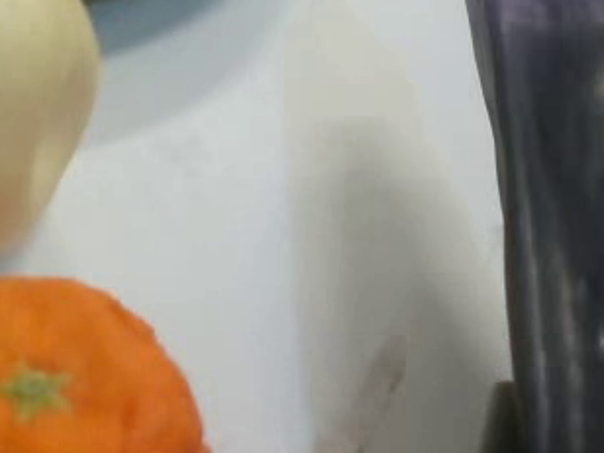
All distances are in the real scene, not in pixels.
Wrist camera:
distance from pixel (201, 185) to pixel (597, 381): 0.140 metres.
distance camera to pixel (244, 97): 0.301 metres.
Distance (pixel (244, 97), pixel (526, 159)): 0.146 metres.
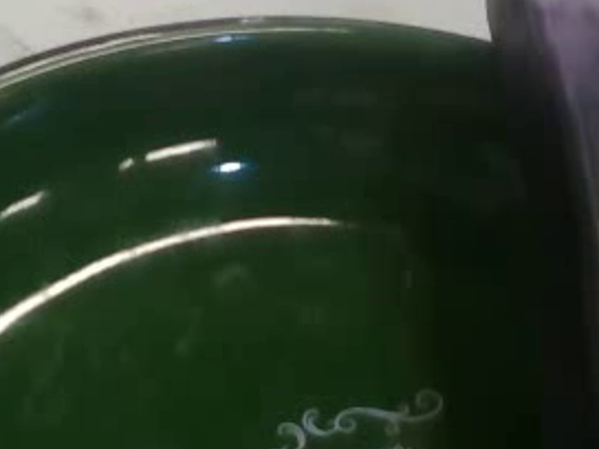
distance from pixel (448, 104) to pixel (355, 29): 0.025 metres.
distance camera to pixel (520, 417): 0.251 metres.
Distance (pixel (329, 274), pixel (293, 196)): 0.019 metres.
